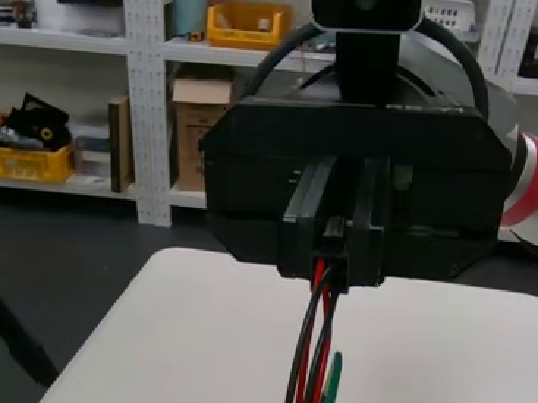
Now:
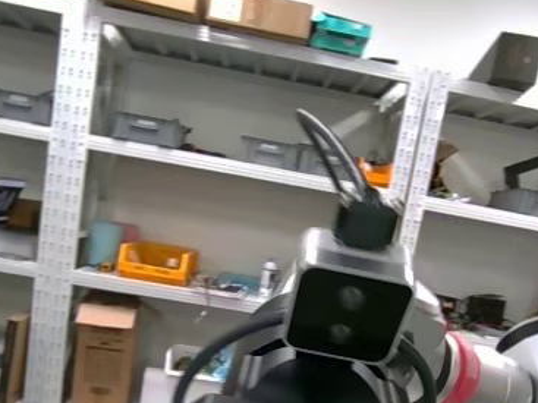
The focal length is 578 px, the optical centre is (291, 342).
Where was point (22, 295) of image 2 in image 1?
[118, 75]
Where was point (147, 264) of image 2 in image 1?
[237, 29]
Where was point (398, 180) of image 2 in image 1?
out of view
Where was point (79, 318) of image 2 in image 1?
[176, 96]
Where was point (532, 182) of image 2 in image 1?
out of view
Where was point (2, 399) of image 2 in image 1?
[116, 183]
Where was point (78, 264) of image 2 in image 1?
[167, 35]
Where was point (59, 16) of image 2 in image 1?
out of view
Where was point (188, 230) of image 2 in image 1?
out of view
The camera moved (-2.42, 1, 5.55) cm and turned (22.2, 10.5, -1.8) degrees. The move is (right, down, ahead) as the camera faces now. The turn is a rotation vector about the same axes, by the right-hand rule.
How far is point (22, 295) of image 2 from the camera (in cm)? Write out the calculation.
Match in image 1: (118, 75)
Lens distortion: small
With the camera's turn undone = (118, 75) rotated by (-22.2, -10.5, 1.8) degrees = (22, 300)
Parallax in y = 300 − 295 = 5 px, too small to triangulate
Depth by eye ≈ 264.0 cm
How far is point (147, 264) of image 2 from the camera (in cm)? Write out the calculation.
Match in image 1: (237, 29)
Lens distortion: small
With the camera's turn undone = (237, 29) rotated by (-22.2, -10.5, 1.8) degrees = (145, 271)
Parallax in y = 271 − 264 = 7 px, too small to triangulate
Depth by eye ≈ 255.3 cm
